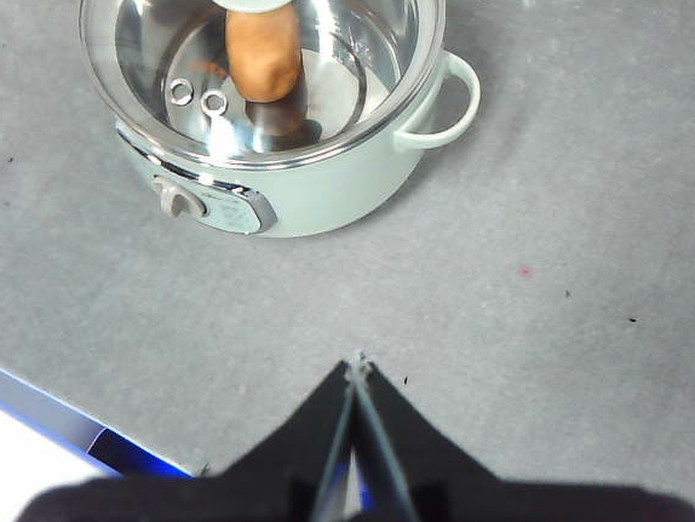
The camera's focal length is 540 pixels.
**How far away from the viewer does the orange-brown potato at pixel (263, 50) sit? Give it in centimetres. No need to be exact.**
38

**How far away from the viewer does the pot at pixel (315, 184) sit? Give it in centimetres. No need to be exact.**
35

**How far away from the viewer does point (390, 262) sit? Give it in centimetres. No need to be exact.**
45

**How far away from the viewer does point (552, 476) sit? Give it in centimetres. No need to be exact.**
40

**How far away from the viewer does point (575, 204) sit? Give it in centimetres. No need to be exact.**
46

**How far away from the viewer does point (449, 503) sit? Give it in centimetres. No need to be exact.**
6

